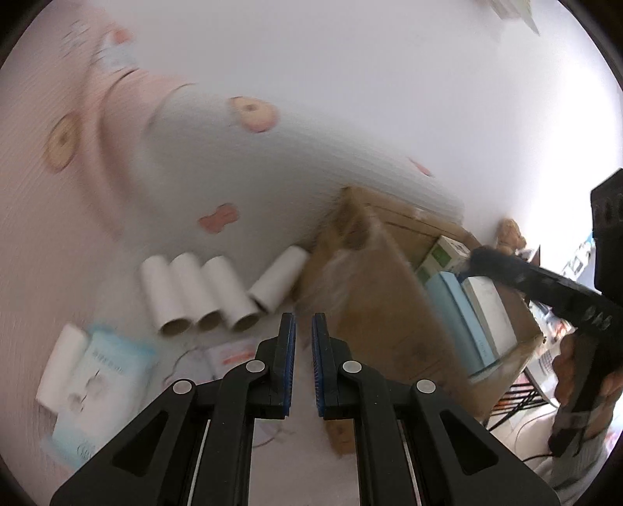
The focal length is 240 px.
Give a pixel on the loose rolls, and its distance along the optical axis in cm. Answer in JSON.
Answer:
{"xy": [202, 296], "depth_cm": 25.9}

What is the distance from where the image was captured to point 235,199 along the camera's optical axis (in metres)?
0.304

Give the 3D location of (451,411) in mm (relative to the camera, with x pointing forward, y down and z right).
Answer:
(54, 48, 45)

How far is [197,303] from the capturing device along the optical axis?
25.4 centimetres

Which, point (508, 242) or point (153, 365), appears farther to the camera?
point (508, 242)

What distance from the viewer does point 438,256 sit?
1.147 feet

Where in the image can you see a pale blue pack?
(105,374)

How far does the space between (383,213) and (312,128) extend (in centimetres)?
14.2

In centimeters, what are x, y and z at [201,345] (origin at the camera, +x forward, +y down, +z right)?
(25.4, 10.3, -12.8)

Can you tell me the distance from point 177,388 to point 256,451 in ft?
0.647

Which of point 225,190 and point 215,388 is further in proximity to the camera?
point 225,190

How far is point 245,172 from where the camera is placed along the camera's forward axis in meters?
0.283

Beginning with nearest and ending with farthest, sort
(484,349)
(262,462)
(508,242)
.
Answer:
(262,462), (484,349), (508,242)

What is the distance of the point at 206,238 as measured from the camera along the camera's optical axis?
32.3 cm

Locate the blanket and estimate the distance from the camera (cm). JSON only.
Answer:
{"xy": [272, 164], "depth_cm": 28.2}

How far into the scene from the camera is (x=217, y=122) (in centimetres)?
23.3

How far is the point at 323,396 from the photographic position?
0.072m

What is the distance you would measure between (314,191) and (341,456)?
1.117ft

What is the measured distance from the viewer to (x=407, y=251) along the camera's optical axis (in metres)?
0.354

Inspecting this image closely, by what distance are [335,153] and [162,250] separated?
274mm
